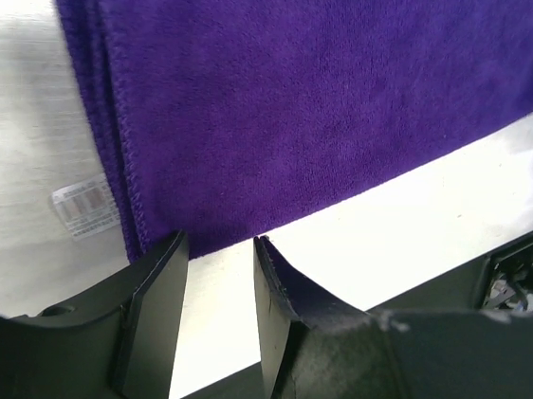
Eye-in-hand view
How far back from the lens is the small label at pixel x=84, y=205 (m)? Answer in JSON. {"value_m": 0.138}
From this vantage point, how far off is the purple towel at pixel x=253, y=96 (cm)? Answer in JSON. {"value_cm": 14.8}
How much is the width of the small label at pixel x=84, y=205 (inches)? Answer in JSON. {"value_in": 0.8}
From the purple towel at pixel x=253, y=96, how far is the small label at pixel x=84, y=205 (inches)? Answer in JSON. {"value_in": 3.0}
